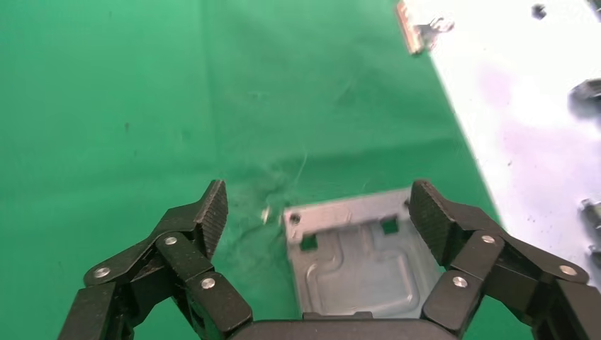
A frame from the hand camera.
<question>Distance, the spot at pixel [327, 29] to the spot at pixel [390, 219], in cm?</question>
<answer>approximately 21.3 centimetres</answer>
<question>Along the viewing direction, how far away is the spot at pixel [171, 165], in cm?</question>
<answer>approximately 26.4 centimetres</answer>
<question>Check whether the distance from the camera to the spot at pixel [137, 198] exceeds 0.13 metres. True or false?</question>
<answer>true</answer>
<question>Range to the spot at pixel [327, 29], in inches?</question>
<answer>approximately 13.1 inches</answer>
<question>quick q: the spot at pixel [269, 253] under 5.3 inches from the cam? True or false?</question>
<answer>false</answer>
